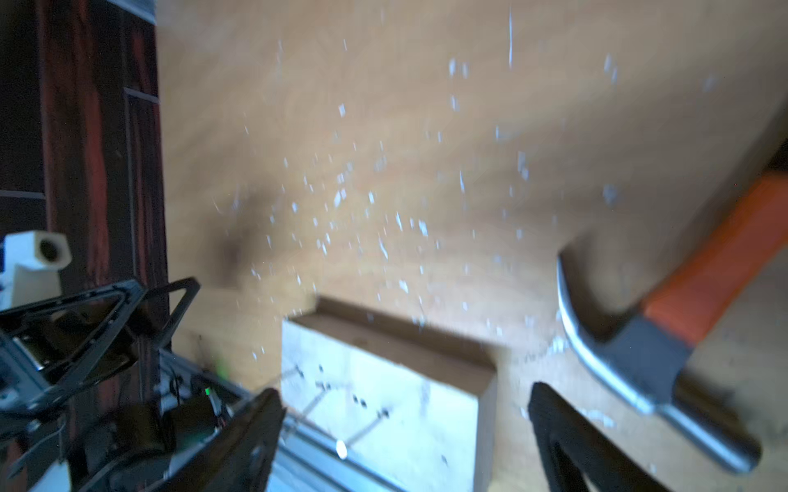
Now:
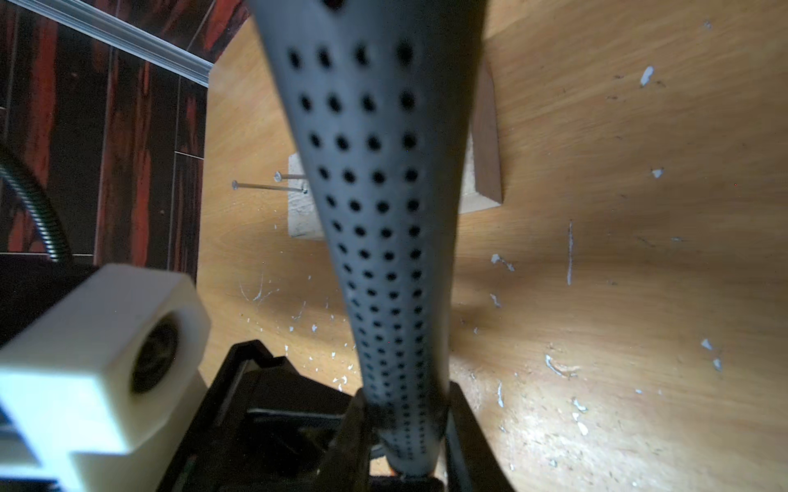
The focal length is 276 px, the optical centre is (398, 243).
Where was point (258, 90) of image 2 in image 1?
[214, 1]
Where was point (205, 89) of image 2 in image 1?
[151, 24]
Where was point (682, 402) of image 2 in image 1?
[589, 115]
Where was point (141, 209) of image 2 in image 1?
[95, 150]
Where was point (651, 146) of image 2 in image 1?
out of view
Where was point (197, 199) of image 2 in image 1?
[157, 143]
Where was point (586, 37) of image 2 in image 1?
out of view
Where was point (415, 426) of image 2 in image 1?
moved
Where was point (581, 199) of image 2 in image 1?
out of view
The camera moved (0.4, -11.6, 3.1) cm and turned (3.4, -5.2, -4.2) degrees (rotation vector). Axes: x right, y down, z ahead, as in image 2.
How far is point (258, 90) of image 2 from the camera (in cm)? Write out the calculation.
Match in image 1: (214, 1)
Lens distortion: small, but non-square pixels can throw off triangulation
Depth by eye ≈ 44.2 cm
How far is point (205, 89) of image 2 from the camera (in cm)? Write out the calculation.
Match in image 1: (151, 24)
Lens distortion: small, but non-square pixels can throw off triangulation
Depth by eye ≈ 68.4 cm
